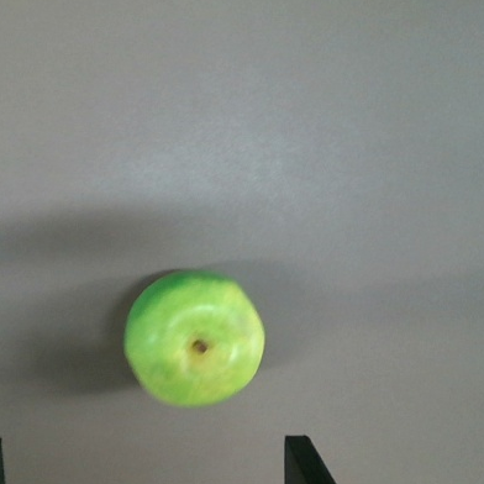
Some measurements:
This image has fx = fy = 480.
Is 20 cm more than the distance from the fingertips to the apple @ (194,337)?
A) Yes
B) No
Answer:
A)
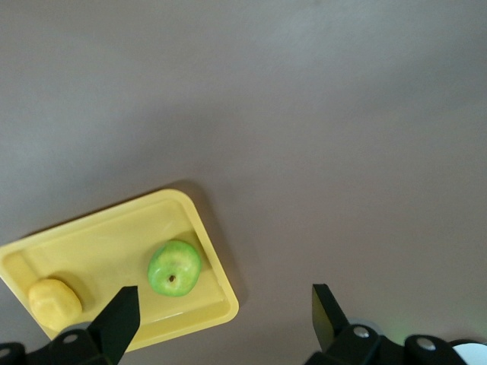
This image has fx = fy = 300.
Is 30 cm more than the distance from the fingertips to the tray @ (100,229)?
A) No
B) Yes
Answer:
A)
